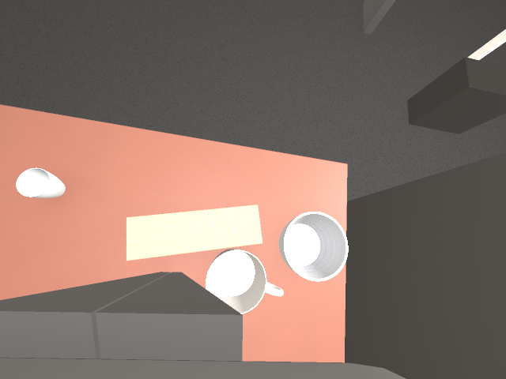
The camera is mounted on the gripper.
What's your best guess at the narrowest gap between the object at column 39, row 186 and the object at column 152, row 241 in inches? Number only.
6
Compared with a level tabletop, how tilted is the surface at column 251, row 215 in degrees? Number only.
0
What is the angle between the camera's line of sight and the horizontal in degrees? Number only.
75
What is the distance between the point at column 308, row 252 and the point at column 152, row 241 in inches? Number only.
11
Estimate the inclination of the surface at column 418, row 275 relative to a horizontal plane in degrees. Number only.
90
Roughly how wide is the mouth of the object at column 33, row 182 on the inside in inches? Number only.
2
